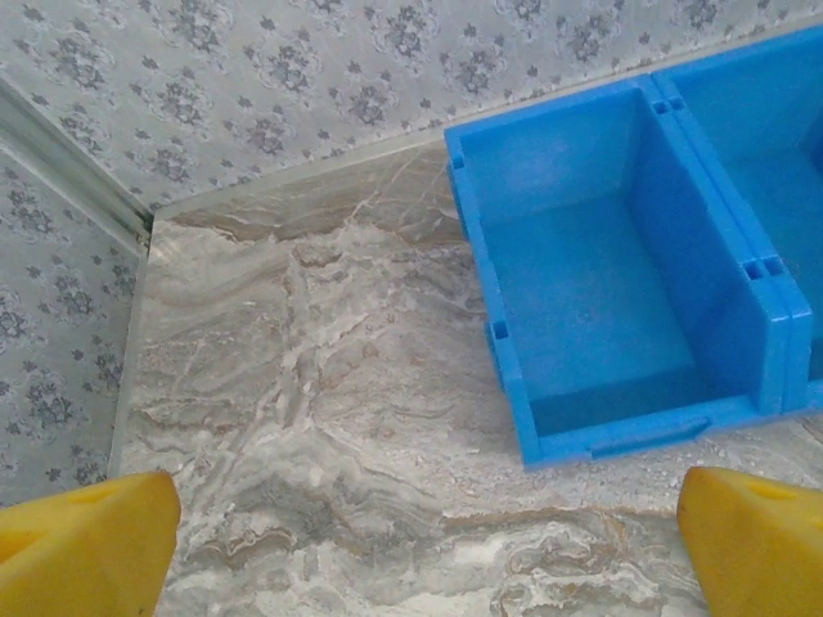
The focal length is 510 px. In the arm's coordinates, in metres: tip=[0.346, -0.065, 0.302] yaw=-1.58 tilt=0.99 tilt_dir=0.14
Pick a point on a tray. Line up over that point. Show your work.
Tray: pixel (495, 296)
Going straight down, the gripper lands at: (517, 575)
Error right in the image ≈ 0.008 m (measured in the arm's xy plane; from this camera angle, the point appears left of the landing spot)
Error up in the image ≈ 0.144 m
Image right, in the arm's axes = (cos(yaw), sin(yaw)) = (cos(-1.58), sin(-1.58)) = (-0.009, -1.000)
Image up, in the arm's axes = (-sin(yaw), cos(yaw)) = (1.000, -0.009)
Move = error right × image right + error up × image up = 0.008 × (-0.009, -1.000) + 0.144 × (1.000, -0.009) = (0.144, -0.009) m
Target = tip + move = (0.346, -0.065) + (0.144, -0.009) = (0.490, -0.074) m
Distance to move = √(0.144² + (-0.009)²) = 0.144 m
Lined up to begin with (within 0.02 m)? 0.144 ≥ 0.02, so no
